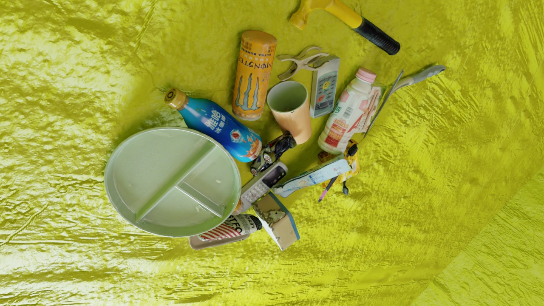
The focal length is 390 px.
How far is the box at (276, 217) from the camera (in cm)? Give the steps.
Opposite edges: (259, 199), (294, 242)
True size: about 13.6 cm
Size in pixels = sqrt((294 - 259)^2 + (242 - 199)^2) = 55 px
Distance = focal length * true size / size in pixels = 390 * 13.6 / 55 = 96.4 cm
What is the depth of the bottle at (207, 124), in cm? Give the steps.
Opposite edges: (167, 92), (259, 153)
True size: about 19.4 cm
Size in pixels = sqrt((259 - 167)^2 + (153 - 92)^2) = 110 px
Distance = focal length * true size / size in pixels = 390 * 19.4 / 110 = 68.8 cm
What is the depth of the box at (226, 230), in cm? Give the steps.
Opposite edges: (188, 239), (261, 222)
True size: about 17.0 cm
Size in pixels = sqrt((261 - 188)^2 + (239 - 222)^2) = 75 px
Distance = focal length * true size / size in pixels = 390 * 17.0 / 75 = 88.4 cm
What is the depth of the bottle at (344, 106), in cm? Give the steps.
Opposite edges: (369, 70), (327, 152)
True size: about 20.6 cm
Size in pixels = sqrt((369 - 327)^2 + (152 - 70)^2) = 92 px
Distance = focal length * true size / size in pixels = 390 * 20.6 / 92 = 87.3 cm
